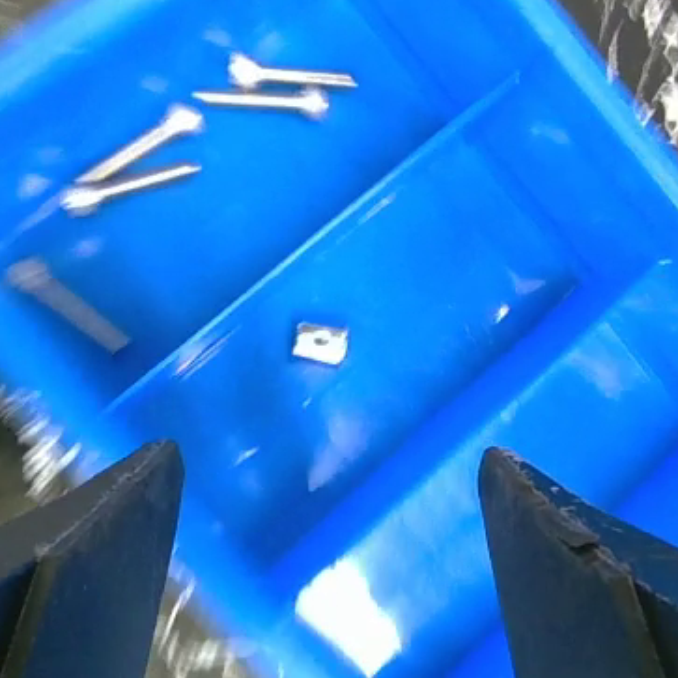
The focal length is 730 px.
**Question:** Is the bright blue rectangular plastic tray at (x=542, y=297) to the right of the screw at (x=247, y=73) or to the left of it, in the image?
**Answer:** right

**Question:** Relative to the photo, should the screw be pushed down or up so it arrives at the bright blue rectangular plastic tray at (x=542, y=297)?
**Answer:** down

